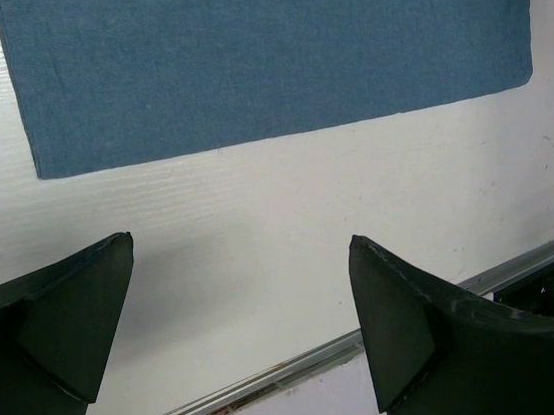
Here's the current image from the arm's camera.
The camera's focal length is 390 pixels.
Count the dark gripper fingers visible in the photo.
Two.
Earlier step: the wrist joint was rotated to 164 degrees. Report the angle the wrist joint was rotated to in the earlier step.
164 degrees.
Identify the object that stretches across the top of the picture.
It is a flat piece of blue cloth.
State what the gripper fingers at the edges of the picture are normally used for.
They are used for grasping and holding objects.
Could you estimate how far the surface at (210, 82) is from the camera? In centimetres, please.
27.6
